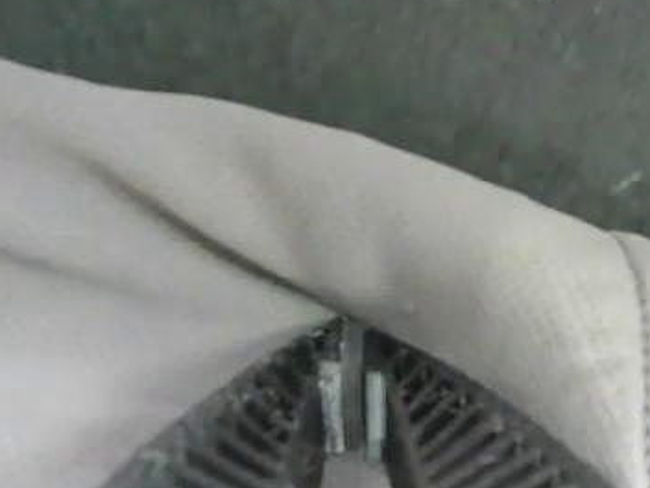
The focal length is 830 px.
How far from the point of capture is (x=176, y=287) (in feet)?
0.452

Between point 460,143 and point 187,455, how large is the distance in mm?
57

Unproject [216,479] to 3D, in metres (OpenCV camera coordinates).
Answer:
(-0.012, 0.028, 0.102)

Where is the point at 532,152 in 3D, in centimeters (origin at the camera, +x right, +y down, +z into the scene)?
(3.1, -1.4, 12.2)

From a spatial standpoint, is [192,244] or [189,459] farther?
[192,244]

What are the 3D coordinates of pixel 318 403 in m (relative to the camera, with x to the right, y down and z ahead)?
(-0.001, 0.023, 0.121)

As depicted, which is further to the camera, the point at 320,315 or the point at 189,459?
the point at 320,315

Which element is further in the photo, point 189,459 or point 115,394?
point 115,394

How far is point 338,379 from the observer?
12.6cm

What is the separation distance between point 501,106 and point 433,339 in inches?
1.45

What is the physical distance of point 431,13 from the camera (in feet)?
0.401

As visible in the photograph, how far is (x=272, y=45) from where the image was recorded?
0.123m

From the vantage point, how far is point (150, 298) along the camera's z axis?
0.454 feet

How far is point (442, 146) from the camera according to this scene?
0.402 ft

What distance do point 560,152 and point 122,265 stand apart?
71 millimetres

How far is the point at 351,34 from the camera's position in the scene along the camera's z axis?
123mm

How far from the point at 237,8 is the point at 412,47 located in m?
0.026

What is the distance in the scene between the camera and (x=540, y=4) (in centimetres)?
12.2

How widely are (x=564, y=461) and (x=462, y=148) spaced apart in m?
0.048

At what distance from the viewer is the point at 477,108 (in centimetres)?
12.2
